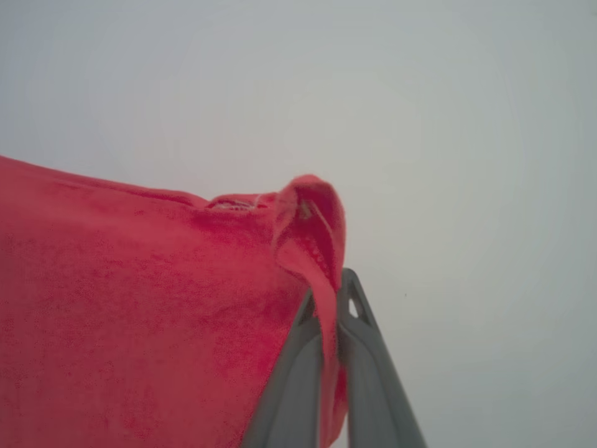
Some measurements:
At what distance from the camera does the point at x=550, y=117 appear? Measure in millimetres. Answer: Estimated at 264 mm.
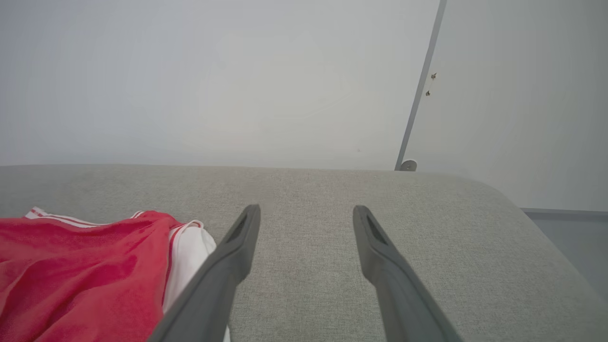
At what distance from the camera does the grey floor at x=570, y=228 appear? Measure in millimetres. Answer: Estimated at 739 mm.
